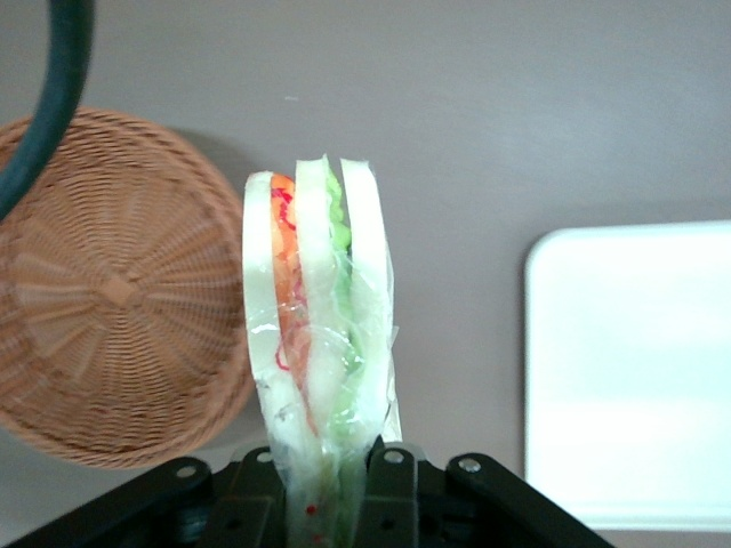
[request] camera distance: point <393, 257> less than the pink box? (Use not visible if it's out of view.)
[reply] not visible
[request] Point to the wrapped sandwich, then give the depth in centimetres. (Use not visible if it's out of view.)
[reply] <320, 330>, 11.8 cm
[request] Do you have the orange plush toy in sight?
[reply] nope
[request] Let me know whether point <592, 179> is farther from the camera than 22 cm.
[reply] yep
